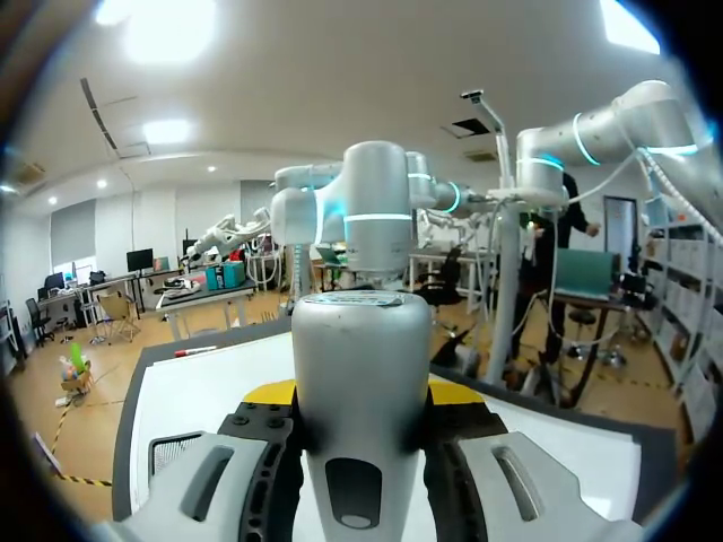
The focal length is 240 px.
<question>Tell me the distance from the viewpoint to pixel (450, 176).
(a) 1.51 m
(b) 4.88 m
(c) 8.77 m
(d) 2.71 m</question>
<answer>(b)</answer>
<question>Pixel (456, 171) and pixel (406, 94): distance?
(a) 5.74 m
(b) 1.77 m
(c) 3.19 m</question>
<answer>(c)</answer>
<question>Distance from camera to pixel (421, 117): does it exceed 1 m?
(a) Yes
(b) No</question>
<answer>(a)</answer>
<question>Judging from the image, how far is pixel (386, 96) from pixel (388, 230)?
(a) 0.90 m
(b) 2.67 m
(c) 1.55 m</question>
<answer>(b)</answer>
